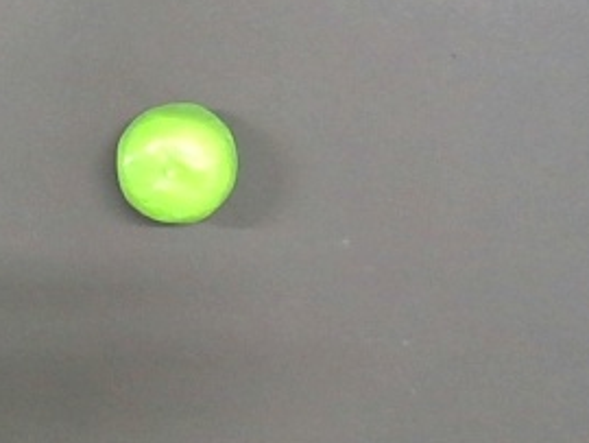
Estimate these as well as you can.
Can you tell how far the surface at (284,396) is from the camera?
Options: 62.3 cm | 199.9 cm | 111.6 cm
62.3 cm
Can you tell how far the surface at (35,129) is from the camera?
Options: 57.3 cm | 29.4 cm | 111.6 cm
57.3 cm
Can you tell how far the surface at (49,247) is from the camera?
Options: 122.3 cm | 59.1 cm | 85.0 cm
59.1 cm
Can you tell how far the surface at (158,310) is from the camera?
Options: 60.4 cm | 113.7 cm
60.4 cm
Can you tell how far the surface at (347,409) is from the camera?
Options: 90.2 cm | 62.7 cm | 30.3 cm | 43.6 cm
62.7 cm
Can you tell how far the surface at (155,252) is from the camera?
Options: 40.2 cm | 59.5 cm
59.5 cm
